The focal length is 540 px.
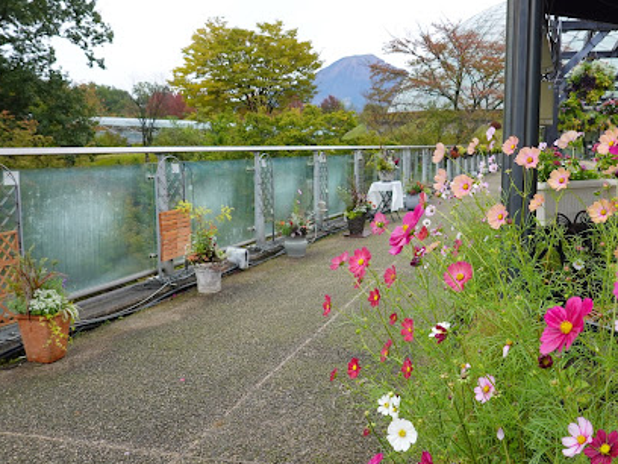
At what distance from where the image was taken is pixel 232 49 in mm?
23349

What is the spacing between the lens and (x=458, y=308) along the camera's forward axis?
1.74 metres

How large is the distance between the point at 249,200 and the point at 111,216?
227 cm

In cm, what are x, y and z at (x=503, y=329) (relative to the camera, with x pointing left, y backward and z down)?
(-44, -119, 22)

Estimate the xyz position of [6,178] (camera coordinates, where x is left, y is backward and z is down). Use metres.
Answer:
(2.11, -4.03, -0.39)

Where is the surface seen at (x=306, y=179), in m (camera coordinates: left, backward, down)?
(0.02, -8.67, -0.85)

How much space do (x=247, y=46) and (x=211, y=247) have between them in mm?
19689

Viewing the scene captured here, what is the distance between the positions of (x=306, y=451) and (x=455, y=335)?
118 cm

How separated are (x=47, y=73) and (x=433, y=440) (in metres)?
18.6

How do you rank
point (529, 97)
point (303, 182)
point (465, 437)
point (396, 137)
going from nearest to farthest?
point (465, 437)
point (529, 97)
point (303, 182)
point (396, 137)

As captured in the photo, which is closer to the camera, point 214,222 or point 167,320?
point 167,320

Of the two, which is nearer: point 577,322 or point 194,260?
point 577,322

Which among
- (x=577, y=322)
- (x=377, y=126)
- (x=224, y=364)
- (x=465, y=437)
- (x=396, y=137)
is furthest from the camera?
(x=377, y=126)

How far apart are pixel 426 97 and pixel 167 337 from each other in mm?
23061

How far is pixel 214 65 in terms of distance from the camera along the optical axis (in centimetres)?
2400

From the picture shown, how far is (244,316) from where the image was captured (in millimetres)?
4608

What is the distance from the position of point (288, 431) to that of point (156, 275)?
3.44 metres

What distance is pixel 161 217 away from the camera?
5.50 metres

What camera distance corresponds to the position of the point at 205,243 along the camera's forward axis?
18.3 ft

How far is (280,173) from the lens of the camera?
311 inches

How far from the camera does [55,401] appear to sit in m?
3.19

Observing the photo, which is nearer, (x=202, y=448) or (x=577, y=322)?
(x=577, y=322)

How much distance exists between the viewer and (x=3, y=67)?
53.9 ft
